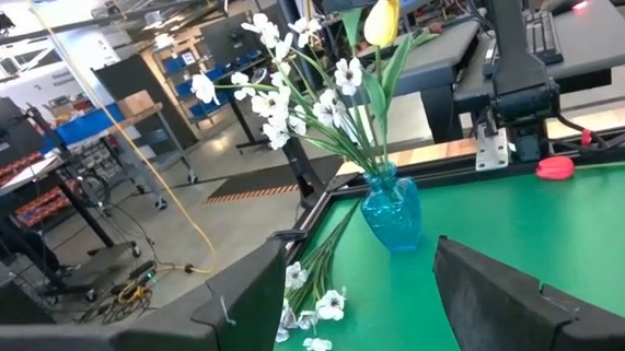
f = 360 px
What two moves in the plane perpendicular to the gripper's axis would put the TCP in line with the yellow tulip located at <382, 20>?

right 0.042 m and up 0.097 m

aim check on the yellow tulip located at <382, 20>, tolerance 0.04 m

no

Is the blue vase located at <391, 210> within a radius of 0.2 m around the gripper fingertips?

no

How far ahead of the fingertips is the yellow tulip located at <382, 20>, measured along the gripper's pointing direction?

0.305 m

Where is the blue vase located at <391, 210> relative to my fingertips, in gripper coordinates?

right 0.069 m, down 0.128 m and forward 0.336 m

